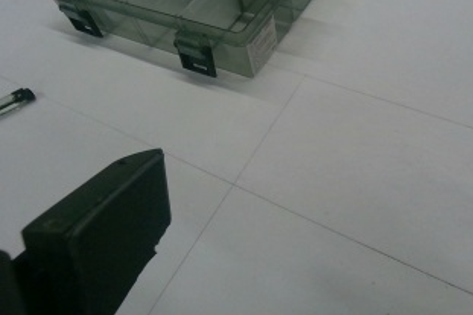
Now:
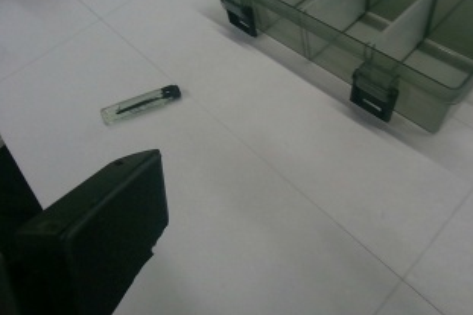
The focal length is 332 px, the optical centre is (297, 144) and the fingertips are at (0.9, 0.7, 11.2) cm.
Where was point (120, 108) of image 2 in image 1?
out of view
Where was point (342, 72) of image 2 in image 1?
[171, 47]
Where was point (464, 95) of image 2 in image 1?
[260, 40]
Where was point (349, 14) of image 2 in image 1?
[178, 3]
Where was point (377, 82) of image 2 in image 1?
[190, 44]
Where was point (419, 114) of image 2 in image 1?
[237, 66]
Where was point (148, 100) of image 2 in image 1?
[1, 107]
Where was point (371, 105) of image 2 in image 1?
[200, 67]
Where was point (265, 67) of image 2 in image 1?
[112, 60]
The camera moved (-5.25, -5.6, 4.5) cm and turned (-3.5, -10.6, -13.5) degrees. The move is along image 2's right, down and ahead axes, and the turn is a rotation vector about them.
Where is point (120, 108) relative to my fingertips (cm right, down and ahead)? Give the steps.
Same point in image 1: out of view, so can't triangulate
Depth ≈ 21.6 cm
Right of the camera = (x - centre x) · depth / focal length = (120 - 297) · 21.6 / 332 = -11.5 cm
Down from the camera = (y - centre y) · depth / focal length = (108 - 144) · 21.6 / 332 = -2.3 cm
From the fingertips = (right, down, depth) - fingertips = (-11.5, -2.3, 21.6) - (0.9, 0.7, 11.2) = (-12.4, -3.0, 10.4) cm
Between the fingers? no
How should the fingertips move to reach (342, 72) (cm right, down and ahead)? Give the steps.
Same point in image 1: (171, 47)
Lens distortion: small
Corrected for the turn = (171, 47) rotated by (3.5, 10.6, 13.5) degrees = (262, 10)
Parallax in x = 262 - 342 = -80 px
Pixels from centre = 262 - 297 = -35 px
Depth = (focal length · move right - pixels from centre · move ahead) / parallax = (332 · (-5.25) - (-35) · 4.5) / (-80) = (-1743 - (-157.5)) / (-80) = -1585.5 / (-80) = 19.8 cm
Right of the camera = (x - centre x) · depth / focal length = (342 - 297) · 19.8 / 332 = 2.7 cm
Down from the camera = (y - centre y) · depth / focal length = (72 - 144) · 19.8 / 332 = -4.3 cm
From the fingertips = (right, down, depth) - fingertips = (2.7, -4.3, 19.8) - (0.9, 0.7, 11.2) = (1.8, -5.0, 8.6) cm
Between the fingers? no
